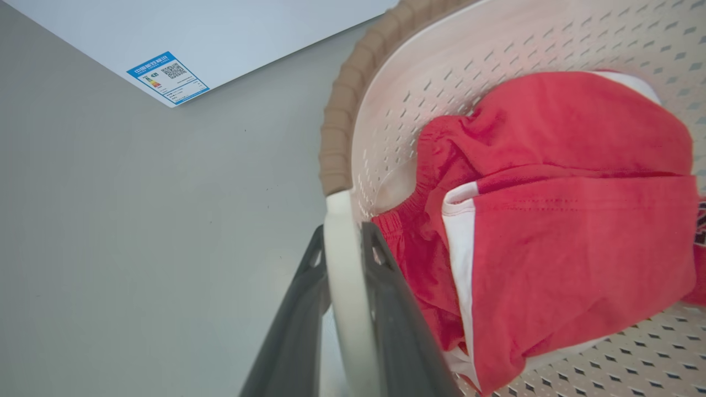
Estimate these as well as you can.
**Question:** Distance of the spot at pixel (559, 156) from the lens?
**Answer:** About 0.146 m.

